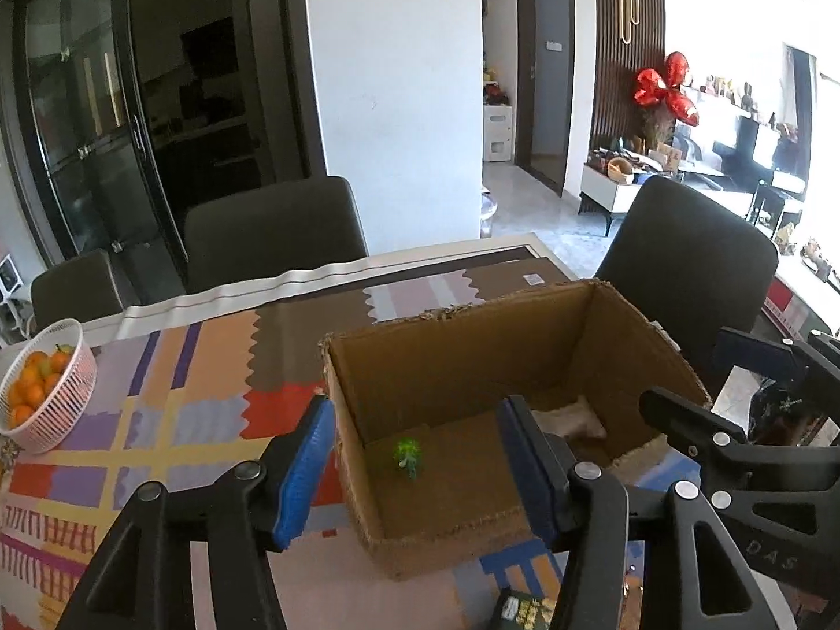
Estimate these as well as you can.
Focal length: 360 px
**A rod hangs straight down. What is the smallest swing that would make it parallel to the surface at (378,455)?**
84°

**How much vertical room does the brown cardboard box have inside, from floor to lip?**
14.4 cm

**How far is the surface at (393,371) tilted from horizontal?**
89°

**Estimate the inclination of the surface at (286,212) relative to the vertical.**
30°

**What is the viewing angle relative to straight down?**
49°

